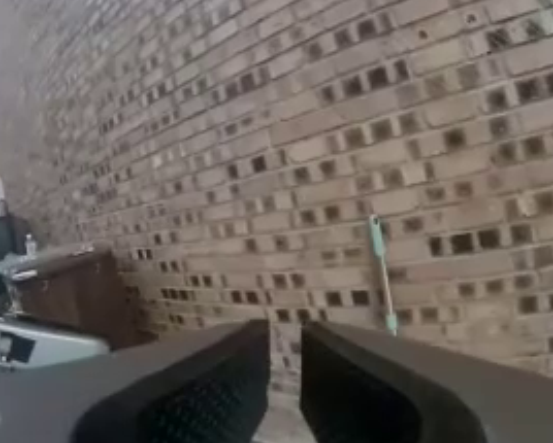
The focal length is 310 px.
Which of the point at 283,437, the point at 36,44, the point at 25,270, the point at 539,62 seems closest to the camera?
the point at 539,62

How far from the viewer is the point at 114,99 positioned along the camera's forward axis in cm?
122.3

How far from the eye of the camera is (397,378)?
73mm

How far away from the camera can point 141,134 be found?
45.95 inches

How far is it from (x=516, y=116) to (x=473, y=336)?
21.16 inches

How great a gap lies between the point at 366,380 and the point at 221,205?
38.09 inches

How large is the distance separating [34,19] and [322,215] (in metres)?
2.493

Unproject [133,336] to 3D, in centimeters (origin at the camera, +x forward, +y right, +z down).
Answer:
(137.9, -66.3, 55.3)

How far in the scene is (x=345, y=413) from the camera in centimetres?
8.9

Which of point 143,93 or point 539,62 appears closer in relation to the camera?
point 539,62

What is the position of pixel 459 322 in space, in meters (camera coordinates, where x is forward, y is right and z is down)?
(0.711, 0.450, 0.265)

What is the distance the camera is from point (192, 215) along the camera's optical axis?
43.68 inches

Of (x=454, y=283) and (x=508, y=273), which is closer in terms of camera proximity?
(x=508, y=273)

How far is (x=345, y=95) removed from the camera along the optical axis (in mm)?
711

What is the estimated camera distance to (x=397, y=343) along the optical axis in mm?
91

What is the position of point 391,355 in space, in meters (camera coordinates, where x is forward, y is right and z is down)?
(0.084, 0.032, 0.039)

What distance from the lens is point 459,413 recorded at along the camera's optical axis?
2.20 inches

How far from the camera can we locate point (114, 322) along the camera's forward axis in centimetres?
129.3

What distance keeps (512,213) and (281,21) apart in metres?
0.751

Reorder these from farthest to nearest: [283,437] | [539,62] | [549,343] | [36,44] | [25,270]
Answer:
[36,44], [283,437], [25,270], [549,343], [539,62]

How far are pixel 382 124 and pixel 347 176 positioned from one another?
15.7cm

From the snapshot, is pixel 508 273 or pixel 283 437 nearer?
pixel 508 273

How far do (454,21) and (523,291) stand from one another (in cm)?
63.3
